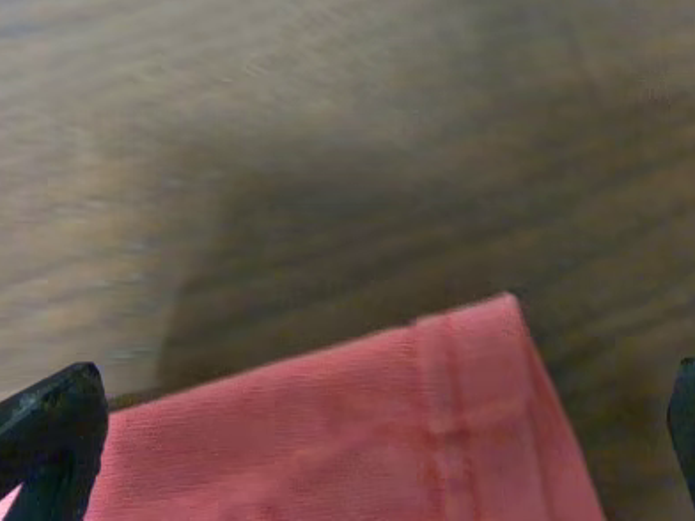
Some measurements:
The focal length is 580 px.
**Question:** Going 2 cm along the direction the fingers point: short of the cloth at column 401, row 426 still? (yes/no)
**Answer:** no

